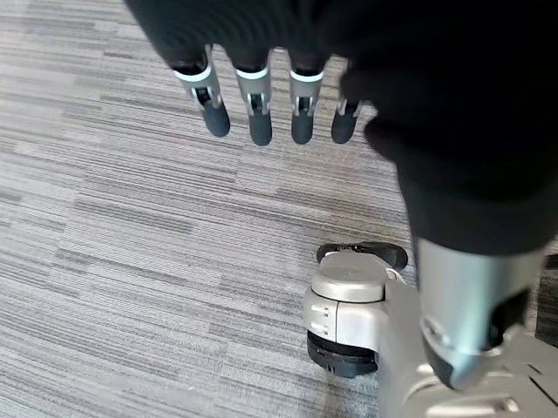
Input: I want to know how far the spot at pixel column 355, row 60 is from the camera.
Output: 65 mm
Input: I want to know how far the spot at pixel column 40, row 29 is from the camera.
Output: 779 mm
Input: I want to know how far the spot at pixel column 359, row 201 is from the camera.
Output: 603 mm
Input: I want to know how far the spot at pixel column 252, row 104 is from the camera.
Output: 158 mm
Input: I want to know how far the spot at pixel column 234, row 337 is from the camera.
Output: 596 mm
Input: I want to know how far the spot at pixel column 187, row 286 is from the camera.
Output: 623 mm
